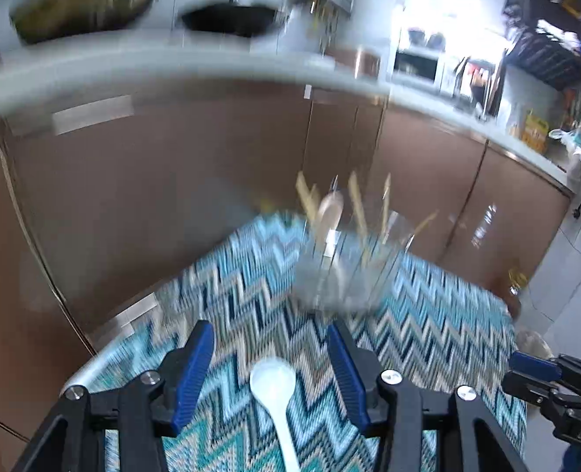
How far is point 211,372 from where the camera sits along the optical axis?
0.908 ft

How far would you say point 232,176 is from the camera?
0.453 meters

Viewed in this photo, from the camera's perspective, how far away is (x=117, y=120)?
240 mm

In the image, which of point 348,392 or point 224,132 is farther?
point 224,132

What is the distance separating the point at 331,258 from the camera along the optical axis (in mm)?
334

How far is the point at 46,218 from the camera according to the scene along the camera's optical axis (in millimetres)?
206

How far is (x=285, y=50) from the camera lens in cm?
115.2

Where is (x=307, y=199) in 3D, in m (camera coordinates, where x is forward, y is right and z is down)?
(0.330, 0.022, -0.045)

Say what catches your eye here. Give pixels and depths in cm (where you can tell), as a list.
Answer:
- blue zigzag cloth (449, 323): 39.2 cm
- white spoon (275, 398): 25.4 cm
- clear utensil holder (340, 267)

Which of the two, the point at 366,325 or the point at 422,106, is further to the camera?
the point at 422,106

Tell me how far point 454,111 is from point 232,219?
0.943 m

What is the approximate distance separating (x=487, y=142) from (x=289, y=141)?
824 mm

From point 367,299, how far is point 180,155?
33.6cm

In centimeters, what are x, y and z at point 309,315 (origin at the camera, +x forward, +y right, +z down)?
(37.8, 2.9, 11.4)

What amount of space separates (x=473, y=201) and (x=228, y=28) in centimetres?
105.7

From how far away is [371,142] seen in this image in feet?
3.321

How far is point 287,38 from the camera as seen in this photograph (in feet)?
3.683

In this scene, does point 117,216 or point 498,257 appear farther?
point 498,257
